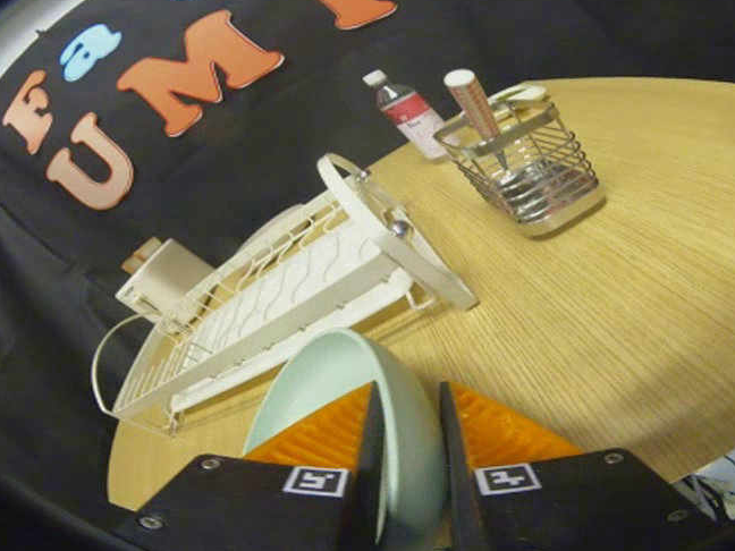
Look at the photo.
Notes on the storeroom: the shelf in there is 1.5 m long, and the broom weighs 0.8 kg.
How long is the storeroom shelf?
1.5 m
Give an estimate of the distance between the wood-grain counter located at x=682, y=293 and the spot at x=246, y=195.
87.2 centimetres
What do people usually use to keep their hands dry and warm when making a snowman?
Gloves or mittens
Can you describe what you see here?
Your gripper is at a pale green bowl on a wooden table, with a white dish rack, a wire basket and a bottle nearby, and large letters on a black curtain behind.
Quick one: the spot at x=430, y=328 or the wood-grain counter located at x=682, y=293, which is farther out from the camera?
the spot at x=430, y=328
Which is at less depth: the spot at x=666, y=262 or the spot at x=246, y=195?
the spot at x=666, y=262
what depth is the spot at x=330, y=115 at
75.2 centimetres
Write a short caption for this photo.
Gripper holding a pale green bowl by a dish rack
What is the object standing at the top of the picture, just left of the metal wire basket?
It is a clear bottle with a white cap and a pink and white label.
